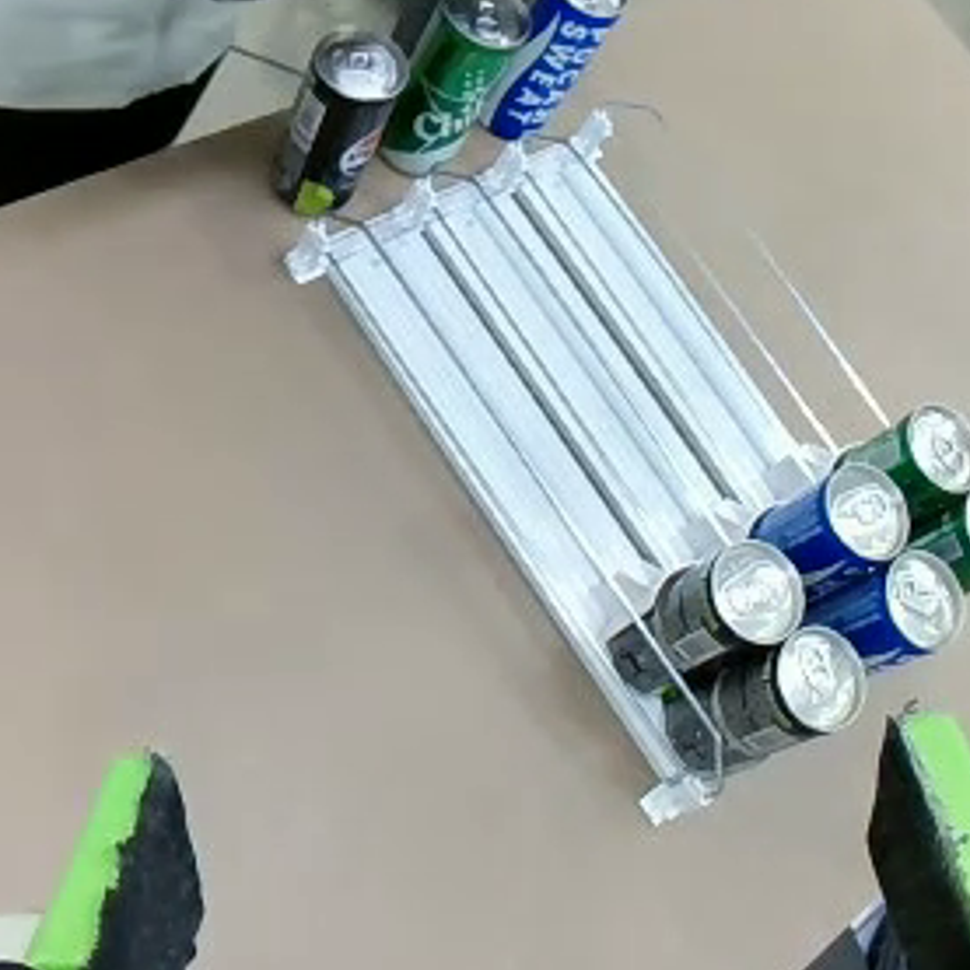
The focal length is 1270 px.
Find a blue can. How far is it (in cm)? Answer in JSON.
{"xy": [838, 534], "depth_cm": 59.8}
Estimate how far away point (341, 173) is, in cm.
70.9
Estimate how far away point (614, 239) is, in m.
0.805
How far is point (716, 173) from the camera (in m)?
0.872
